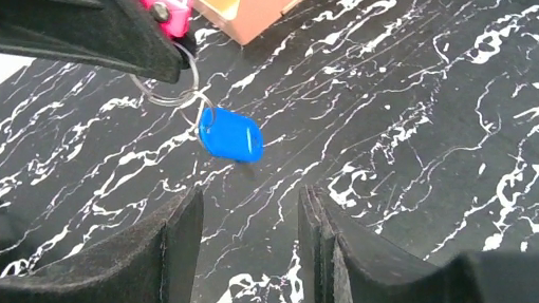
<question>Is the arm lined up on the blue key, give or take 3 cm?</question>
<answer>Yes.</answer>
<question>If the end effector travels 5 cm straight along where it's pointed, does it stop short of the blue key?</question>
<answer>No.</answer>
